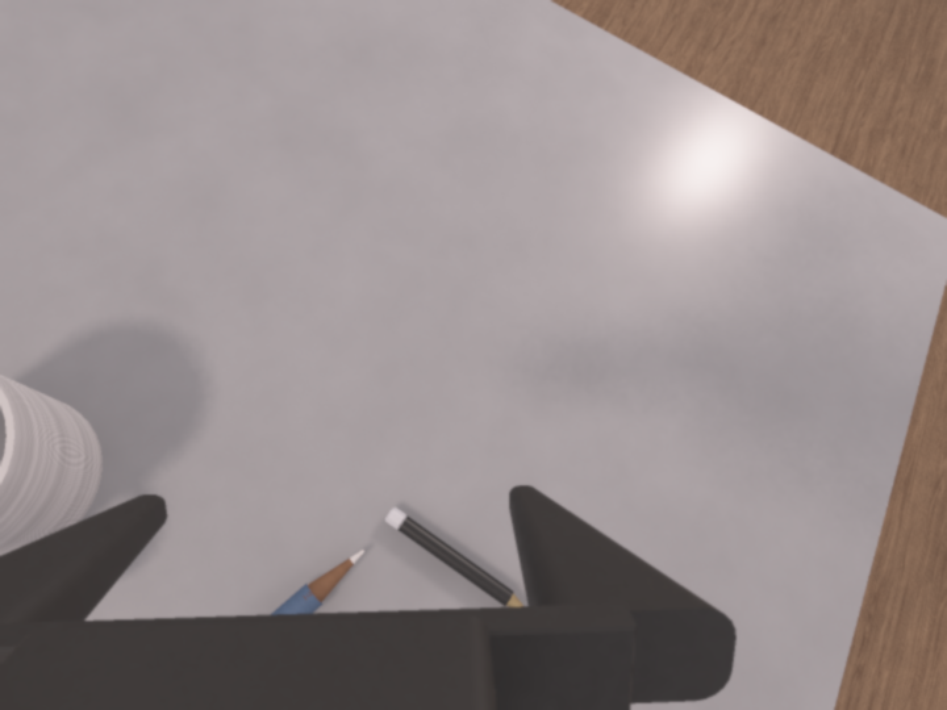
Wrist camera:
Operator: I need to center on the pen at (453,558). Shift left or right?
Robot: Right.
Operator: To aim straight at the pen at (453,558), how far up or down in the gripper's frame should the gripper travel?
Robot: Down by 11.6 centimetres.
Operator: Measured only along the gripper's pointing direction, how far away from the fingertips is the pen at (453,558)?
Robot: 15.5 centimetres.
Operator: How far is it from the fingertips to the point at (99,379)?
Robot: 26.1 centimetres.
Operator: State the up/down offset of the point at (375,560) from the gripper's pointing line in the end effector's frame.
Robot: Down by 11.8 centimetres.
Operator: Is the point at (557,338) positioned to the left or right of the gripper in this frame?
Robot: Right.
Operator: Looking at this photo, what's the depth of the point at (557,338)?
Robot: 38.1 centimetres.
